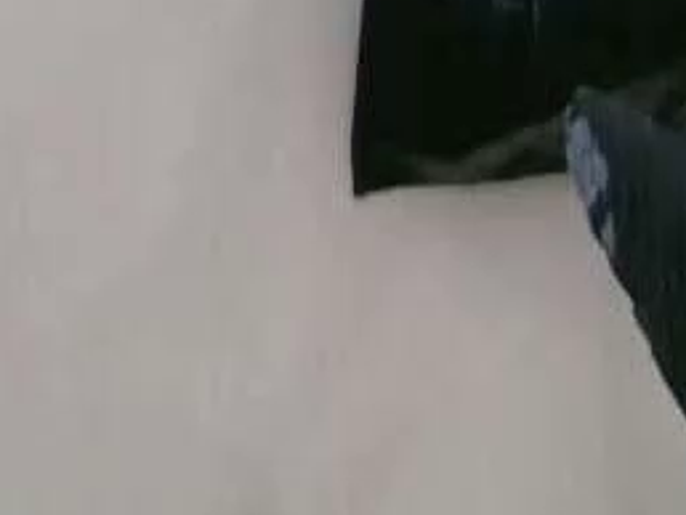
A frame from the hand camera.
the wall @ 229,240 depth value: 26.6 inches
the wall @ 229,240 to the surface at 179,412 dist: 5.0 inches
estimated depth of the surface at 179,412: 28.4 inches
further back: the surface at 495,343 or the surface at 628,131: the surface at 495,343
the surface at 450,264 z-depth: 28.3 inches
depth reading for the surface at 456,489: 31.4 inches
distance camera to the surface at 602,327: 30.2 inches
